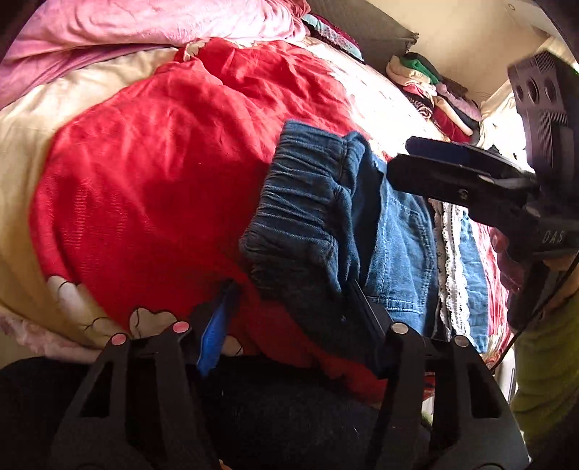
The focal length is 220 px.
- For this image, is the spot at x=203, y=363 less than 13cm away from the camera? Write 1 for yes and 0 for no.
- 1
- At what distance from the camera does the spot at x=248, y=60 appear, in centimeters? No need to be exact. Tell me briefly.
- Looking through the camera, the spot at x=248, y=60 is about 23cm away.
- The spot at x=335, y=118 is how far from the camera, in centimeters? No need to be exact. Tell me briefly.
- From where the picture was taken, the spot at x=335, y=118 is about 27cm away.
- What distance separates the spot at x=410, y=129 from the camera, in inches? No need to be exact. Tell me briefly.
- From the lens, the spot at x=410, y=129 is about 19in away.
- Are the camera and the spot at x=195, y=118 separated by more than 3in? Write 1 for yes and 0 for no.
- 1
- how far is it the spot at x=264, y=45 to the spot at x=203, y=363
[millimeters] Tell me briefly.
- The distance from the spot at x=264, y=45 to the spot at x=203, y=363 is 580mm.
